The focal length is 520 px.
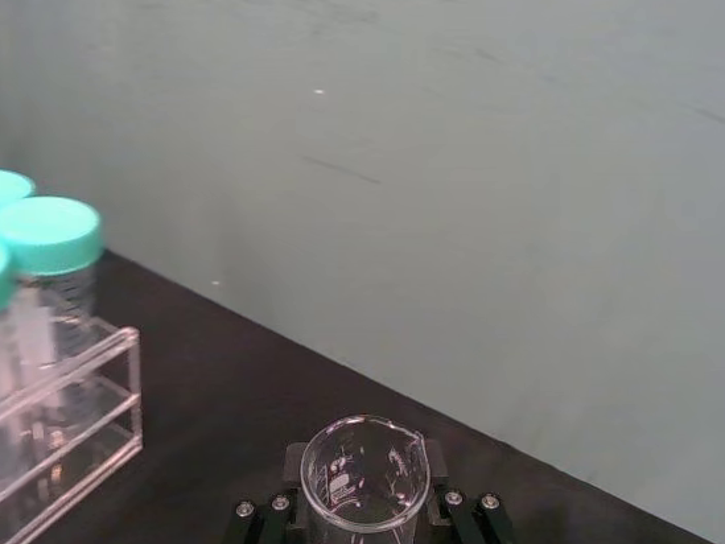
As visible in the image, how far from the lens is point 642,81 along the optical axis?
50.0 centimetres

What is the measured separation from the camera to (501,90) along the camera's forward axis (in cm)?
55.7

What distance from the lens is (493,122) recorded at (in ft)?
1.884

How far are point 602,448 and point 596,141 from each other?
1.335 ft

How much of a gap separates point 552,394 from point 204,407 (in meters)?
0.542

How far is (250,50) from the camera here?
660 mm

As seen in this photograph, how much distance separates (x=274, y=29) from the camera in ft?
2.085

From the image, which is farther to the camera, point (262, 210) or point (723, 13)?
point (262, 210)

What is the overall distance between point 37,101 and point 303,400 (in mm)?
849

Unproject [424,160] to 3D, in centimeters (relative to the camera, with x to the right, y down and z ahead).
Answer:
(7.3, -13.3, 62.6)

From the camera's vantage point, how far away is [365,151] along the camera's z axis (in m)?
0.653

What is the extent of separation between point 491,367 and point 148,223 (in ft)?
1.991

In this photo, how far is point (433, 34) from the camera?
56.3 cm

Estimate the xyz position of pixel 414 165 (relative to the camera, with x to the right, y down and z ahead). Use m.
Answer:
(0.062, -0.128, 0.635)

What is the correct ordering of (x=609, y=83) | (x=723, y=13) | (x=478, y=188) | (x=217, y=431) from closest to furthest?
(x=217, y=431) → (x=723, y=13) → (x=609, y=83) → (x=478, y=188)

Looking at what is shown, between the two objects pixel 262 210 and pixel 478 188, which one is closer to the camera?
pixel 478 188

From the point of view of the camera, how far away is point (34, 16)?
0.783 meters

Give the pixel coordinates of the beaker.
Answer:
[363, 481]
